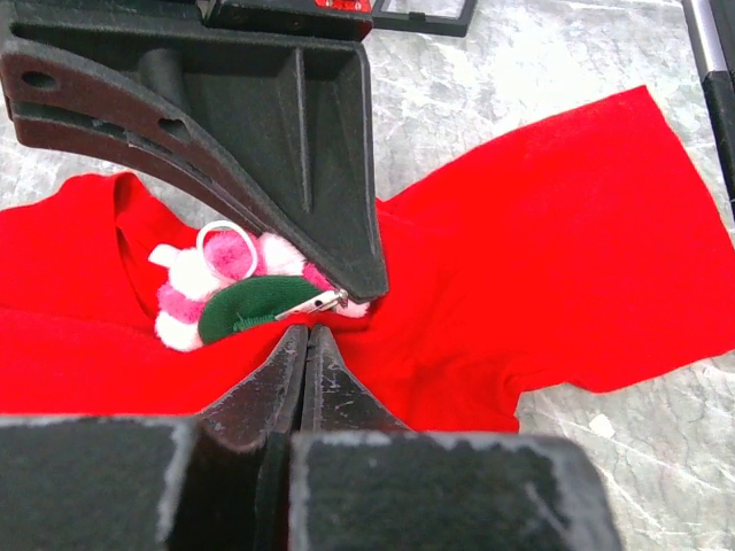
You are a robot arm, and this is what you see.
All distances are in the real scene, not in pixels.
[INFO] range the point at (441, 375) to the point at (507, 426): 3.6 cm
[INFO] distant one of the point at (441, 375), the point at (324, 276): the point at (441, 375)
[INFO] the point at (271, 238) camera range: 15.2 cm
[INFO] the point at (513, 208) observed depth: 27.6 cm
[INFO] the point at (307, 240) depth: 15.1 cm
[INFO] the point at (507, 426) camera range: 22.6 cm
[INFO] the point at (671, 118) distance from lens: 29.9 cm
